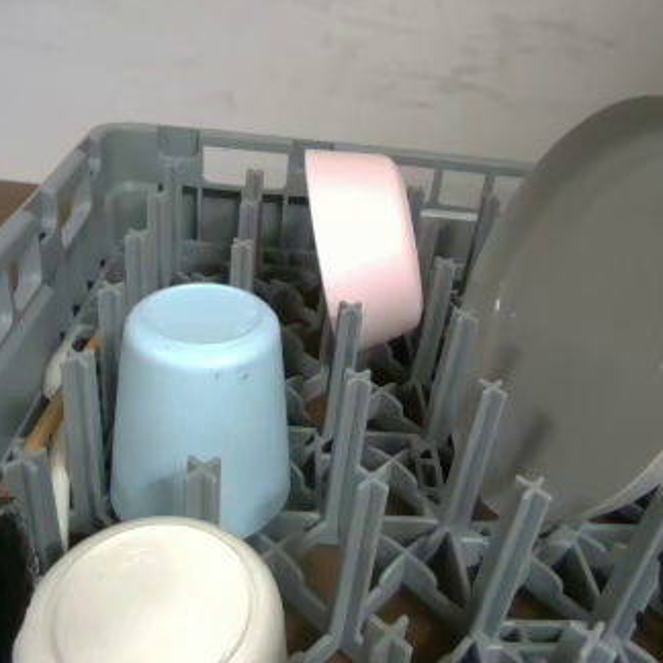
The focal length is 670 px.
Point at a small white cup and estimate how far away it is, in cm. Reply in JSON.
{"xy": [158, 594], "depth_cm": 14.6}
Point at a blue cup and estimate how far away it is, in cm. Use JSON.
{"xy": [199, 395], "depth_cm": 22.9}
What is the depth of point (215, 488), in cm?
21.5
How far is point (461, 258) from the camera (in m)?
0.495
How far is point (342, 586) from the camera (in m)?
0.238
